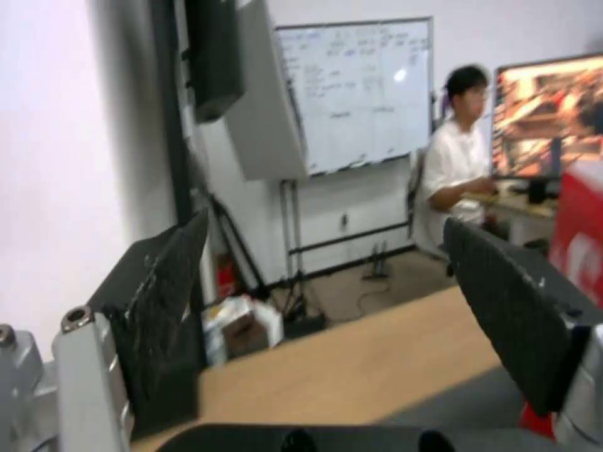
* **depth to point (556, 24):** 3.46 m
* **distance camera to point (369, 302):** 2.70 m
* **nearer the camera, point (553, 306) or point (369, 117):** point (553, 306)
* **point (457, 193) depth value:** 1.82 m
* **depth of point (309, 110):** 2.81 m
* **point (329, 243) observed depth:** 3.23 m
